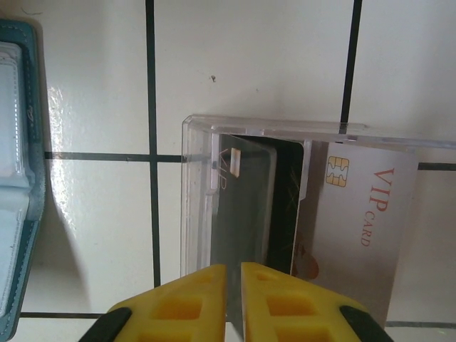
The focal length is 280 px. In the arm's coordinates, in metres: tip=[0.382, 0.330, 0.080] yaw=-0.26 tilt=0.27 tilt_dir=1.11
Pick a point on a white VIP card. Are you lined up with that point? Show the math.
White VIP card: pixel (353, 208)
Going straight down, the gripper lands at: (226, 213)
Offset right in the picture ≈ 0.046 m
Offset up in the picture ≈ 0.016 m
Picture right, in the arm's axes = (cos(yaw), sin(yaw)) = (cos(-0.26), sin(-0.26)) = (0.966, -0.257)
Picture up, in the arm's axes = (-sin(yaw), cos(yaw)) = (0.257, 0.966)
Move = offset right × picture right + offset up × picture up = 0.046 × (0.966, -0.257) + 0.016 × (0.257, 0.966) = (0.049, 0.004) m
Goal = tip + move = (0.382, 0.330) + (0.049, 0.004) = (0.431, 0.334) m
Length of the move = √(0.049² + 0.004²) = 0.049 m
Lined up (within 0.02 m)? 0.049 ≥ 0.02, so no
